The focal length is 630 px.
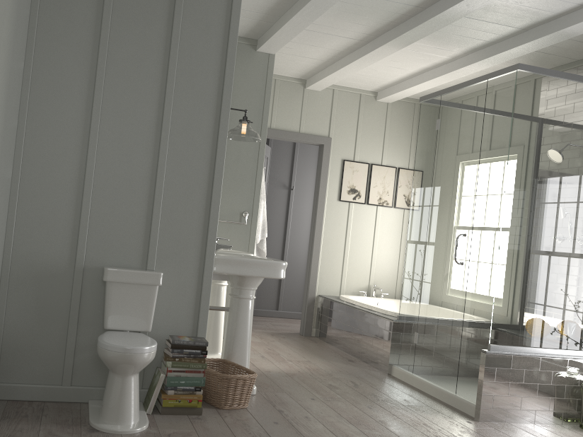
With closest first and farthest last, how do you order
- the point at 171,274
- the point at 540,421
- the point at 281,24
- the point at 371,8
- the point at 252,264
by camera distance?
the point at 171,274 → the point at 252,264 → the point at 540,421 → the point at 371,8 → the point at 281,24

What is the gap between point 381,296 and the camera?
7096 mm

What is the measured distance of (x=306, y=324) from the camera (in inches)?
270

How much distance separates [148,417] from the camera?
334 centimetres

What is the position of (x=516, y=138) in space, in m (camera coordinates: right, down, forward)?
(1.48, -0.53, 4.28)

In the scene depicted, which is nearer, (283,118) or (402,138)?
(283,118)

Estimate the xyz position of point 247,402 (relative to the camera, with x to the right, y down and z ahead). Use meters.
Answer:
(-0.27, 1.12, 3.78)

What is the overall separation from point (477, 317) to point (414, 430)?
991 millimetres

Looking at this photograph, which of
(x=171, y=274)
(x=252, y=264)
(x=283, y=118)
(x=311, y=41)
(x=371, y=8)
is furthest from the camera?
(x=283, y=118)

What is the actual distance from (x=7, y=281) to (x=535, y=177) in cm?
340

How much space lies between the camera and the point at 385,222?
7.18m

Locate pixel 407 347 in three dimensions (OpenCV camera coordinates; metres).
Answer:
(0.93, 1.05, 5.18)

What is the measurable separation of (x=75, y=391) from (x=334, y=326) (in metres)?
3.44

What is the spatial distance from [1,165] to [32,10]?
102 centimetres

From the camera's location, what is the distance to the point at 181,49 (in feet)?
11.9

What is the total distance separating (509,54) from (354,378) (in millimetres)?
2847

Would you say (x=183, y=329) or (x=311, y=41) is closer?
(x=183, y=329)

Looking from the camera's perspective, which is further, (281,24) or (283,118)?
(283,118)

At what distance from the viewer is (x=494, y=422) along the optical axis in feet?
13.7

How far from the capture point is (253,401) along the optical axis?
12.9ft

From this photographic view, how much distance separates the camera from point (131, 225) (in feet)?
11.6

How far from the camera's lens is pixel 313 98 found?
22.6 feet

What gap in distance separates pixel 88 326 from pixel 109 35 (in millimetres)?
1659
